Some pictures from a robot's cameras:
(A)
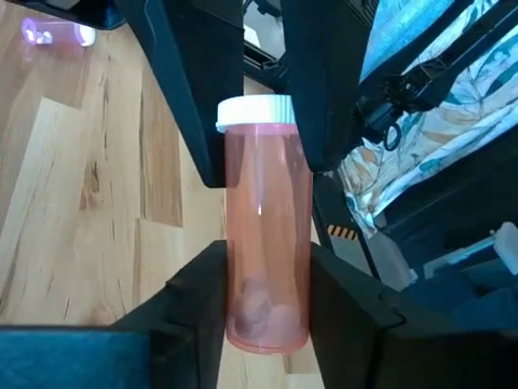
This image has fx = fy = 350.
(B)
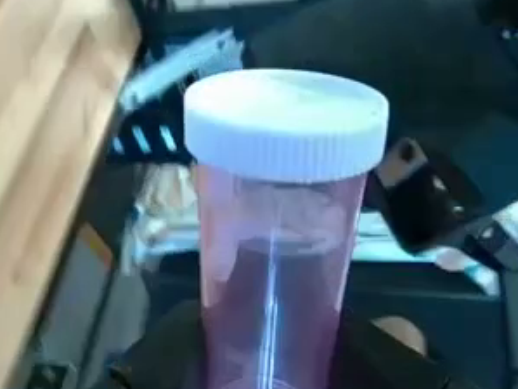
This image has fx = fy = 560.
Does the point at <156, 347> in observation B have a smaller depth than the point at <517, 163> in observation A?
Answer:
yes
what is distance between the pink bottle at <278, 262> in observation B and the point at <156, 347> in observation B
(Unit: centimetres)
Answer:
around 2.3 centimetres
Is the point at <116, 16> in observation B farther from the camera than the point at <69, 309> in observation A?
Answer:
yes
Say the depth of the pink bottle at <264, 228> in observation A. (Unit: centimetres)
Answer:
around 8.8 centimetres
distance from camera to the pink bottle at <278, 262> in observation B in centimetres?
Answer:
around 8.9 centimetres
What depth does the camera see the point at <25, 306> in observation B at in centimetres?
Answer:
around 45.9 centimetres
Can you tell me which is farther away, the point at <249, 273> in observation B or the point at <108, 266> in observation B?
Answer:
the point at <108, 266> in observation B
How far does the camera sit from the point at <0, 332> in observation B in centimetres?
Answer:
around 42.9 centimetres
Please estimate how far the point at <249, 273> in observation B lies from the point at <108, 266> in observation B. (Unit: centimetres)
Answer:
around 233.3 centimetres
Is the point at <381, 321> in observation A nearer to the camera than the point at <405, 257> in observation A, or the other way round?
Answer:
the point at <381, 321> in observation A
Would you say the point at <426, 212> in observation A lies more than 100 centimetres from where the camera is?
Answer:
yes
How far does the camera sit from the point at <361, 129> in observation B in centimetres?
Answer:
around 7.9 centimetres
